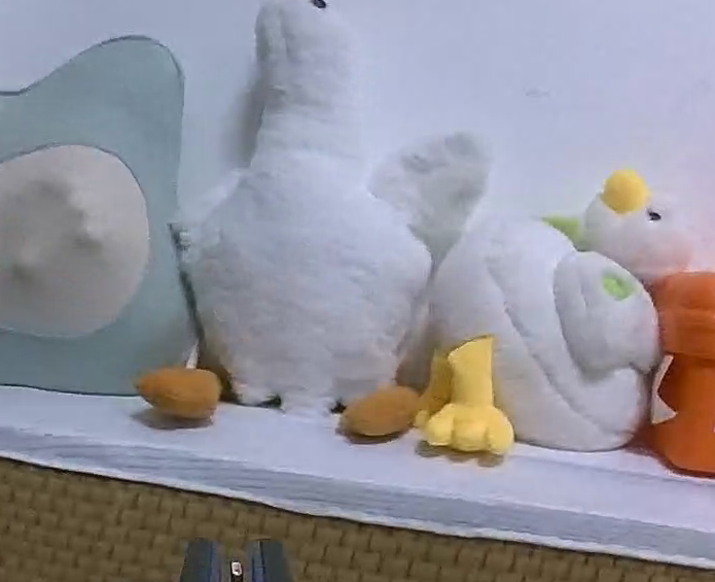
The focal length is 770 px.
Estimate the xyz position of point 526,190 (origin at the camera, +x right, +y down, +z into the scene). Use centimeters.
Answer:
(12.6, -7.6, 55.8)

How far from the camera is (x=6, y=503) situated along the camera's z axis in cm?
46.3

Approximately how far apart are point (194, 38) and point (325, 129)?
0.166 meters

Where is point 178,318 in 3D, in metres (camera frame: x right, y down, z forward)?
(-0.129, 0.019, 0.545)

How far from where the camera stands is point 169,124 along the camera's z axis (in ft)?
1.947

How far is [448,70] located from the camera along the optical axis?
0.574 m

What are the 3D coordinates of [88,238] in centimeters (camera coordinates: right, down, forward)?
(-18.8, -4.0, 51.8)

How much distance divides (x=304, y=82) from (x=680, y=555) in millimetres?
398

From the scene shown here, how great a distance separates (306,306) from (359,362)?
51 mm

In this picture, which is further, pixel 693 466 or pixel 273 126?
pixel 273 126

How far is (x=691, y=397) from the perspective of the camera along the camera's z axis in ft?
1.448

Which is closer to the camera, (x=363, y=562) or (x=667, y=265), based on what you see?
(x=363, y=562)

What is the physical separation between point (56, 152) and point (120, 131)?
54mm

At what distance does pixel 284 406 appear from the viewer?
51.2 cm

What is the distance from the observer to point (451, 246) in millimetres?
533

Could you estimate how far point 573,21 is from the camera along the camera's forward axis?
564 millimetres

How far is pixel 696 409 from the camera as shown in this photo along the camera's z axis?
440 mm

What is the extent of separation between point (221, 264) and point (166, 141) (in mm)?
131

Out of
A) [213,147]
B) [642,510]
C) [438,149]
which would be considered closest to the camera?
[642,510]

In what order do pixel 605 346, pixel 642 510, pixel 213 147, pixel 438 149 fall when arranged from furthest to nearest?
1. pixel 213 147
2. pixel 438 149
3. pixel 605 346
4. pixel 642 510

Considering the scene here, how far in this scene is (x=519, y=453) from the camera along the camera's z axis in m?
0.464

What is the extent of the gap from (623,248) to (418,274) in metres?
0.144

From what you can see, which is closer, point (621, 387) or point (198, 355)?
point (621, 387)
